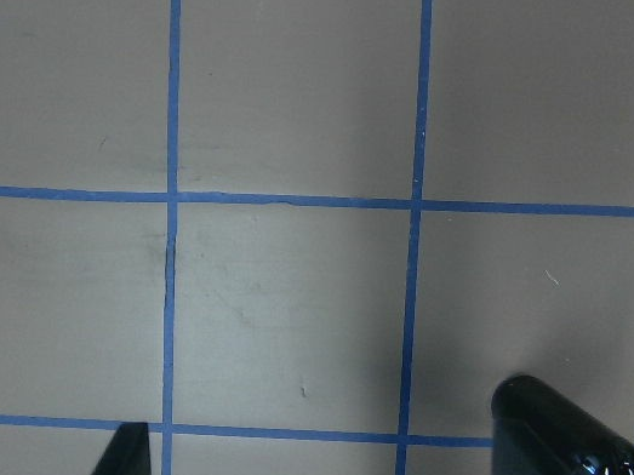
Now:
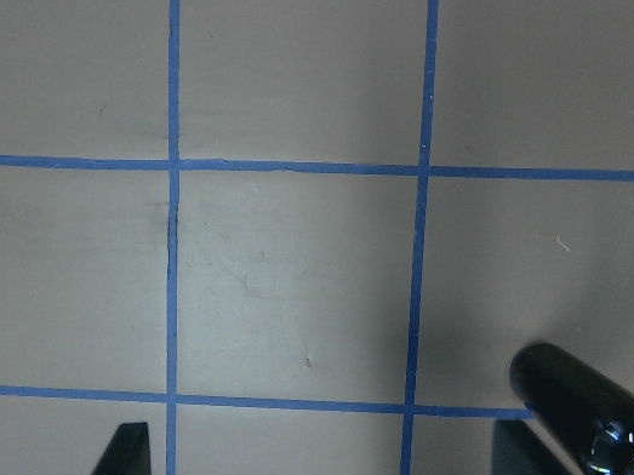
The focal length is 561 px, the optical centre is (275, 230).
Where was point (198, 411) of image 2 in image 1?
[193, 440]
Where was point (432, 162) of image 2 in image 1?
[424, 197]
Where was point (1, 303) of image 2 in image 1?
out of view
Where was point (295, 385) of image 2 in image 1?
[290, 415]
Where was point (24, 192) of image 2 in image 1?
[24, 222]
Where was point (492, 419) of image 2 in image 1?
[483, 449]
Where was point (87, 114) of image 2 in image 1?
[88, 147]
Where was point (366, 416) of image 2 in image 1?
[360, 446]
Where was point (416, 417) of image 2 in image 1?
[409, 447]
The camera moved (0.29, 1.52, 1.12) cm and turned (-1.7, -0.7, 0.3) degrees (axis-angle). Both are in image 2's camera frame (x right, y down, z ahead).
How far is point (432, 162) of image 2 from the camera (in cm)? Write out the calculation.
In image 1: (424, 197)
Lens distortion: small
Corrected for the turn = (424, 197) rotated by (1.7, 0.7, -0.3) degrees = (431, 179)
Shift in y = 179 − 162 = 17 px
Pixels from centre = 179 − 230 = -51 px
Depth = (focal length × move down − pixels from centre × move ahead) / shift = (561 × 1.52 − (-51) × 1.12) / 17 = (852.72 − (-57.12)) / 17 = 909.84 / 17 = 53.5 cm
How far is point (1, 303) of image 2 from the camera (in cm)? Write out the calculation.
In image 1: out of view, so can't triangulate
Depth ≈ 56.8 cm
